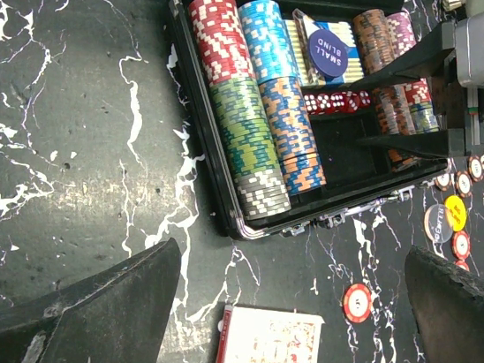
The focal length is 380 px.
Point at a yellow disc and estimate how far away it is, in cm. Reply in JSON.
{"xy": [454, 203], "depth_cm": 52.1}
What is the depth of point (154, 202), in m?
0.294
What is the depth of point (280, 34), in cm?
32.2
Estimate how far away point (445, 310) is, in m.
0.107
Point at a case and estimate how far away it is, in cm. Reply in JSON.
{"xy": [363, 186], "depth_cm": 38.3}
